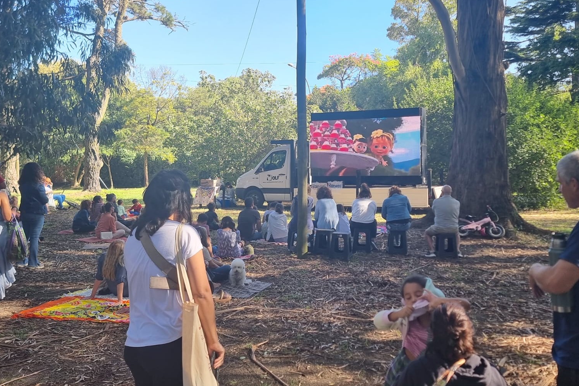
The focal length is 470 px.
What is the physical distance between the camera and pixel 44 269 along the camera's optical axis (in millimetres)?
8113

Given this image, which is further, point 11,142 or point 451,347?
point 11,142

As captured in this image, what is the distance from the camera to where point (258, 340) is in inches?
188

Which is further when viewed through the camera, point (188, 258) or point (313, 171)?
point (313, 171)

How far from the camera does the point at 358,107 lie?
43.6 metres

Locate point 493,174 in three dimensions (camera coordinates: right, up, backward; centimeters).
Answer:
(475, 44, -1091)

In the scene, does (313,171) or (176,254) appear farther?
(313,171)

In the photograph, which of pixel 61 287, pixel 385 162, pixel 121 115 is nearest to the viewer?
pixel 61 287

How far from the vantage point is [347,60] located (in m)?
56.7

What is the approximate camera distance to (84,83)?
11932mm

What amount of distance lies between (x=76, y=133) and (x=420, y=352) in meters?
11.2

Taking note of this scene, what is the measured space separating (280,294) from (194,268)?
14.2ft

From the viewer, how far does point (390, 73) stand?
39347mm

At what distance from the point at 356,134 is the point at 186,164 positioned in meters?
16.6

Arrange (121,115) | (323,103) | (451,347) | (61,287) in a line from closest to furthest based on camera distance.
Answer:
(451,347), (61,287), (121,115), (323,103)

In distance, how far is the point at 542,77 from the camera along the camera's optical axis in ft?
55.6

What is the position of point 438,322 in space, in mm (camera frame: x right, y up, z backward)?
(700, -606, -2188)

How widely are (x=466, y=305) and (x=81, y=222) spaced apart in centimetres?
1129

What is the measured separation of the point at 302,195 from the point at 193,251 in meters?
6.56

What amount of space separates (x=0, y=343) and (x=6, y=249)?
1119mm

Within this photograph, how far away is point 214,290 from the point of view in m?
6.65

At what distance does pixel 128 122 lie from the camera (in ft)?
115

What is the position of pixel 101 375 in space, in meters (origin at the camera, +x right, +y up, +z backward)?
(-1.66, -1.61, -4.07)
